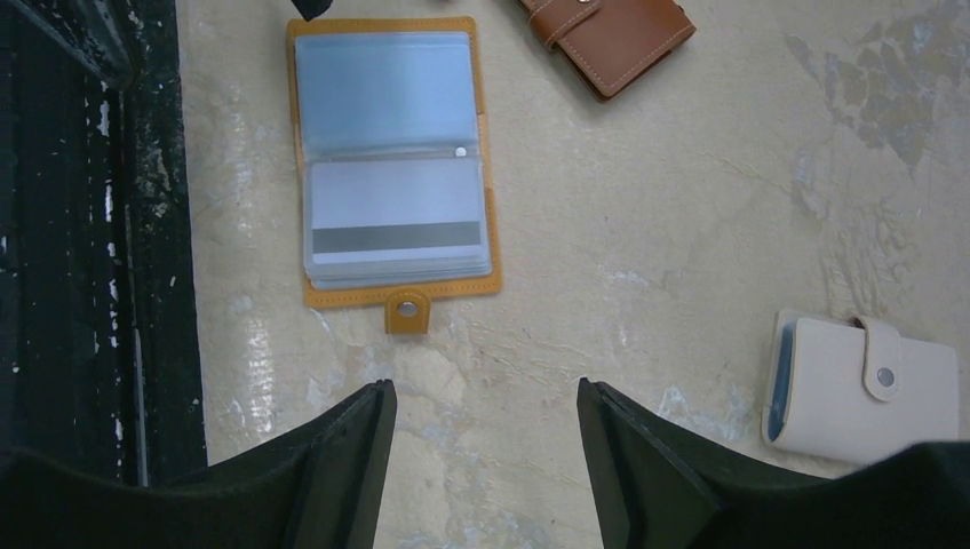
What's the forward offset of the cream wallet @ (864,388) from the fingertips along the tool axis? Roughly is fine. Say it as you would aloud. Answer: seven centimetres
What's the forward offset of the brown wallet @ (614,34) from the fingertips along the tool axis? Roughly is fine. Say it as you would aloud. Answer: twenty-one centimetres
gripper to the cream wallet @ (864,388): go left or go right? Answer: right
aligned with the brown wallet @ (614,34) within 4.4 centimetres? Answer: no
